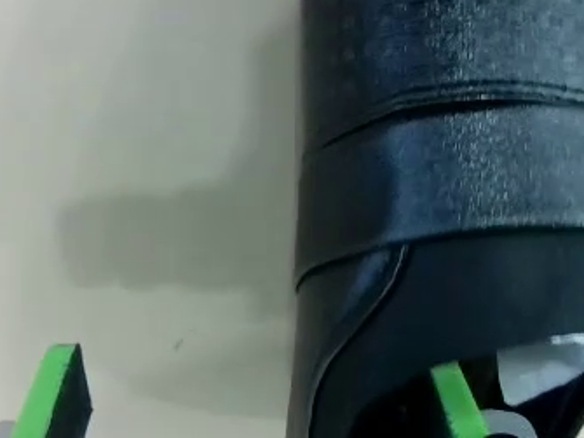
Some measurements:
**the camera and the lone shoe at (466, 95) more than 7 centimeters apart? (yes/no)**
Yes

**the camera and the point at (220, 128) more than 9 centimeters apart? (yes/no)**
Yes

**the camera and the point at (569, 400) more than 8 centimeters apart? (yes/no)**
Yes

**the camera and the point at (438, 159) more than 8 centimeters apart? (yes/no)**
Yes

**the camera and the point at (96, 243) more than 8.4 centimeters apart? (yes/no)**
Yes

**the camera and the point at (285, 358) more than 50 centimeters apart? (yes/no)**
No

